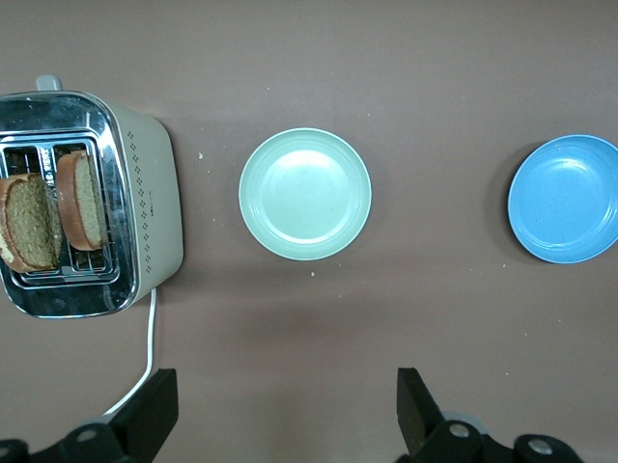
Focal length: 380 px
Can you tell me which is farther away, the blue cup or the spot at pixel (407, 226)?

I can't find the blue cup in this picture.

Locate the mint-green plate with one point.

(305, 194)

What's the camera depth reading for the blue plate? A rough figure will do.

The blue plate sits about 23 inches away.

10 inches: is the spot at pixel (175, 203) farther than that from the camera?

Yes

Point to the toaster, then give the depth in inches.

(155, 207), 19 inches

